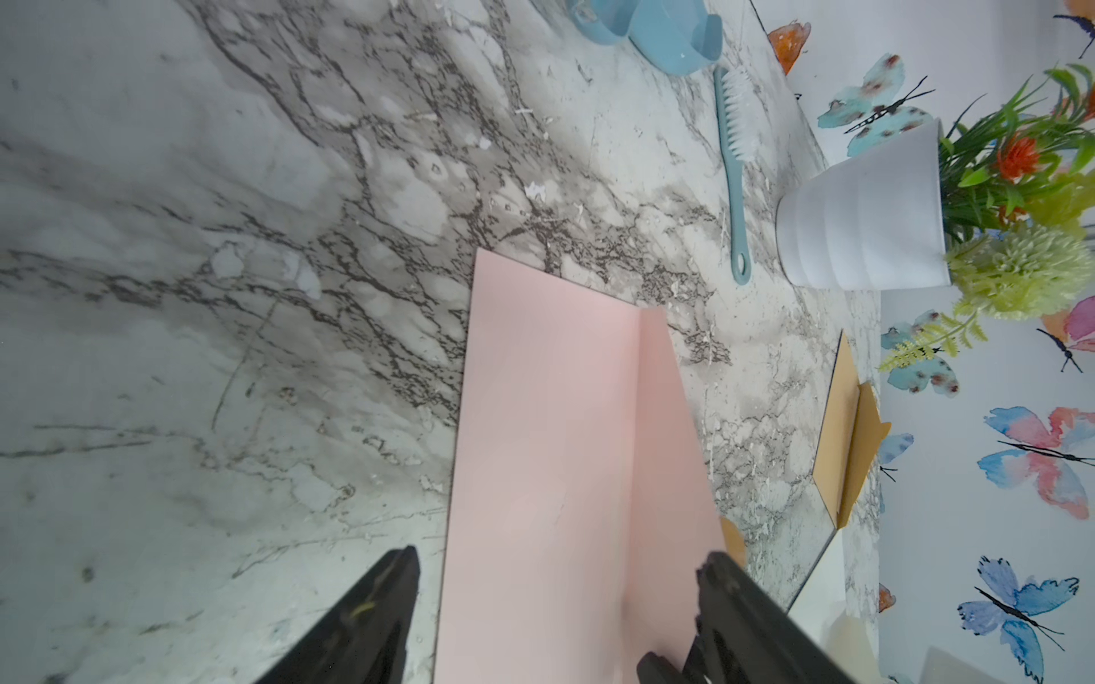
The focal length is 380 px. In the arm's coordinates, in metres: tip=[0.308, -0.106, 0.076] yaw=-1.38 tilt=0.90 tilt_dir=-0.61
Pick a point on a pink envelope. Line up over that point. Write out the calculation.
Pink envelope: at (583, 518)
Going straight down, the gripper lands at: (439, 508)
Error right in the image ~ 0.075 m
Error up in the image ~ -0.019 m
Image right, in the arm's axes = (cos(yaw), sin(yaw)) = (cos(-1.38), sin(-1.38)) = (0.190, -0.982)
Image up, in the arm's axes = (-sin(yaw), cos(yaw)) = (0.982, 0.190)
Move = error right * image right + error up * image up = 0.075 * (0.190, -0.982) + (-0.019) * (0.982, 0.190) = (-0.004, -0.077) m
Goal = tip + move = (0.308, -0.106) + (-0.004, -0.077) = (0.304, -0.183) m
Length of the move = sqrt((-0.004)**2 + (-0.077)**2) = 0.077 m
Lined up before moving (within 0.02 m)? 0.077 >= 0.02, so no
